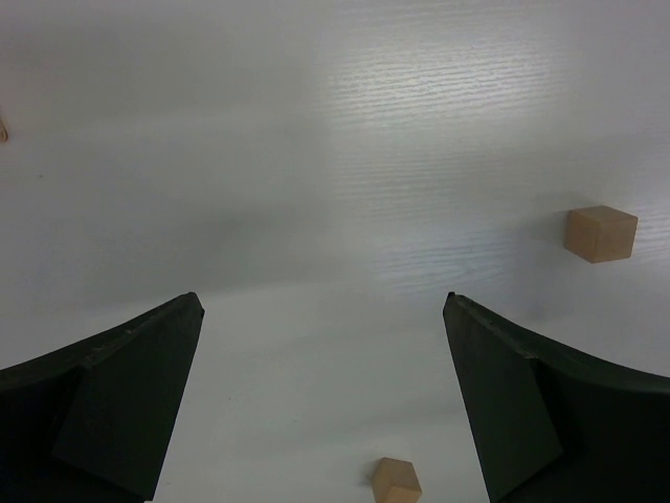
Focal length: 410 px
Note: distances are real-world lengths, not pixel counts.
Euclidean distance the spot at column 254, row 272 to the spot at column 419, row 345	5.4 in.
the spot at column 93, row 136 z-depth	9.0 in.
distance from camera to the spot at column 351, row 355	12.2 in.
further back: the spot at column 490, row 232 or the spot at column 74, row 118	The spot at column 490, row 232.
